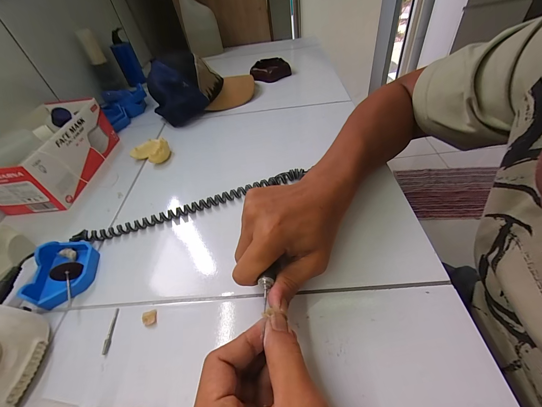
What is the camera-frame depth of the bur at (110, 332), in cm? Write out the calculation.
Opposite edges: (117, 308), (104, 355)
Physical span across the view: about 4.9 cm
Apparent span = sqrt((117 - 104)^2 + (355 - 308)^2) = 49 px
Focal length: about 250 px
Depth = focal length * physical span / apparent span = 250 * 4.9 / 49 = 25.0 cm
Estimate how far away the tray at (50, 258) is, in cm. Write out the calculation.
Opposite edges: (17, 295), (99, 253)
Physical span across the view: about 10.7 cm
Apparent span = sqrt((99 - 17)^2 + (295 - 253)^2) = 92 px
Depth = focal length * physical span / apparent span = 250 * 10.7 / 92 = 29.1 cm
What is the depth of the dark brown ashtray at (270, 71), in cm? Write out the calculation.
Opposite edges: (249, 73), (290, 67)
Physical span across the view: about 10.8 cm
Apparent span = sqrt((290 - 249)^2 + (73 - 67)^2) = 41 px
Depth = focal length * physical span / apparent span = 250 * 10.8 / 41 = 65.9 cm
